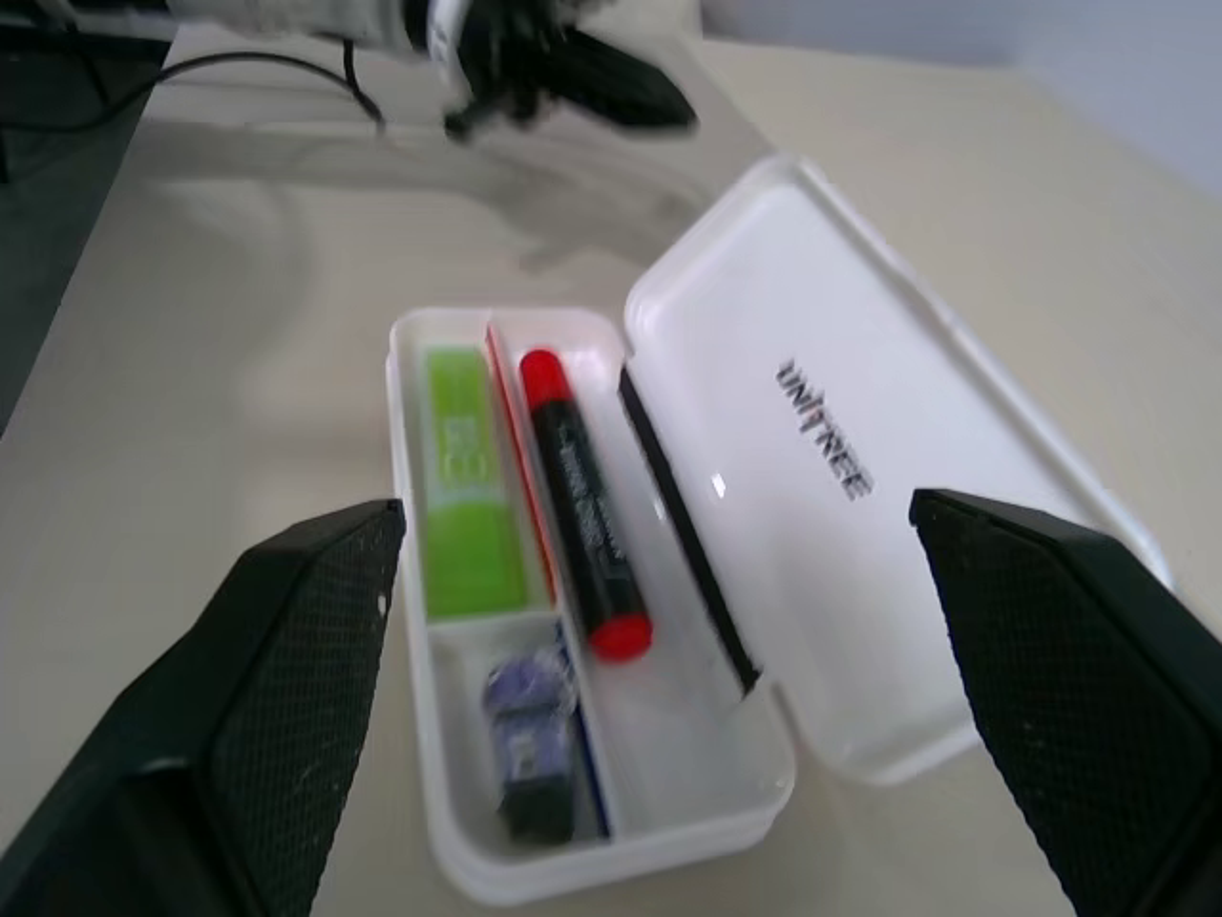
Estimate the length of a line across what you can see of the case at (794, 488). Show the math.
Physical size ≈ 16.0 cm
Edge pixels: (411, 653), (1020, 391)
Size in the image = √((1020 − 411)² + (653 − 391)²) = 663 px
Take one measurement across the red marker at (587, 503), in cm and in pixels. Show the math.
Physical size ≈ 1.5 cm
Edge pixels: (557, 514), (605, 498)
Size in the image = √((605 − 557)² + (514 − 498)²) = 51 px
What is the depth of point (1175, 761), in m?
0.056
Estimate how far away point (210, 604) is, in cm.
6.6
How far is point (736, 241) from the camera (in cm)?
24.9
